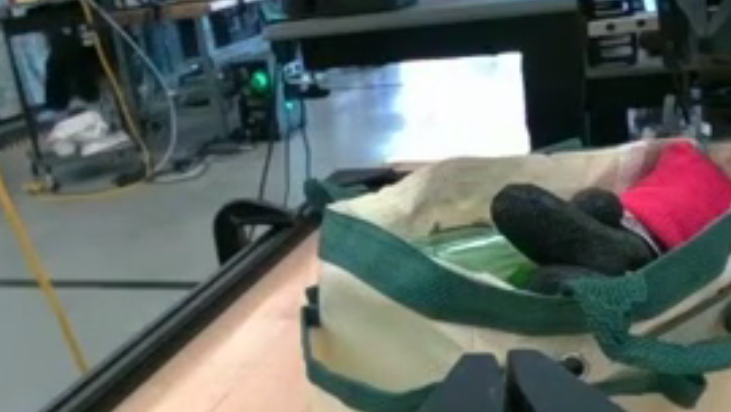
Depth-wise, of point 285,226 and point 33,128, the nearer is point 285,226.
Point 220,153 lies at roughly 5.10 m from the camera.
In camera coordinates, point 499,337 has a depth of 0.27 m.
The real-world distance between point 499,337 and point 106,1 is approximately 4.85 m.
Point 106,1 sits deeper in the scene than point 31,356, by 1.96 m.
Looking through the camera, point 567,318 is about 0.26 m away.
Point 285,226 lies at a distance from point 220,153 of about 4.41 m.
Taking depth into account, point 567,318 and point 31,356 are 2.81 m apart.
